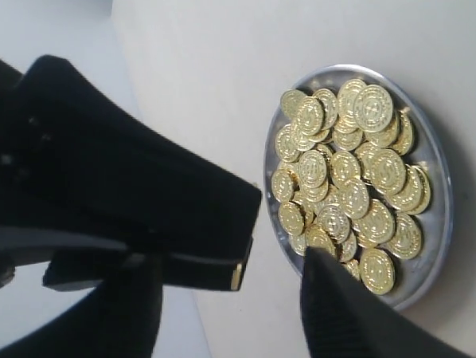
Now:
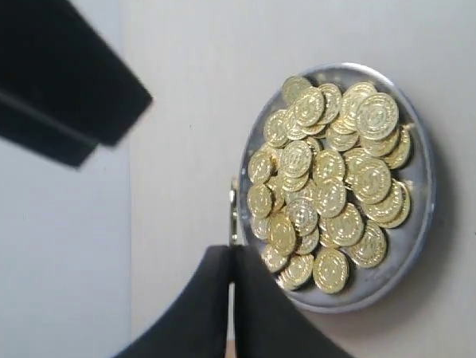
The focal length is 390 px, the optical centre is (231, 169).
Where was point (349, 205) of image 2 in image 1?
[373, 201]
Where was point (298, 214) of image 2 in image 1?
[330, 222]
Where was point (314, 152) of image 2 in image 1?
[327, 158]
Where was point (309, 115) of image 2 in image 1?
[311, 123]
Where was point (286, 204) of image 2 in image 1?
[316, 215]
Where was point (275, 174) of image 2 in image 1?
[298, 188]
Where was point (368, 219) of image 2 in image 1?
[395, 210]
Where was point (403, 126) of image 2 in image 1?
[401, 111]
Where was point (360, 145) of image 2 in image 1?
[367, 140]
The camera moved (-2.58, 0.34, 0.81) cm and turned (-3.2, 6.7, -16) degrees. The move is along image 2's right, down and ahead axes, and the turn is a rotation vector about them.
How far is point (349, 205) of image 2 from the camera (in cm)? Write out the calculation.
Match in image 1: (373, 201)
Lens distortion: small
Without the rotation = (373, 201) rotated by (3.2, -6.7, 16) degrees = (313, 209)
Shift in x = 313 - 349 = -36 px
Pixels from centre = 313 - 231 = 82 px
Depth = (focal length * move right - pixels from centre * move ahead) / shift = (390 * (-2.58) - 82 * 0.81) / (-36) = (-1006.2 - 66.42) / (-36) = -1072.62 / (-36) = 29.8 cm
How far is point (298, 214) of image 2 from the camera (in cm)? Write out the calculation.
Match in image 1: (330, 222)
Lens distortion: small
Without the rotation = (330, 222) rotated by (3.2, -6.7, 16) degrees = (268, 218)
Shift in x = 268 - 298 = -30 px
Pixels from centre = 268 - 231 = 37 px
Depth = (focal length * move right - pixels from centre * move ahead) / shift = (390 * (-2.58) - 37 * 0.81) / (-30) = (-1006.2 - 29.97) / (-30) = -1036.17 / (-30) = 34.5 cm
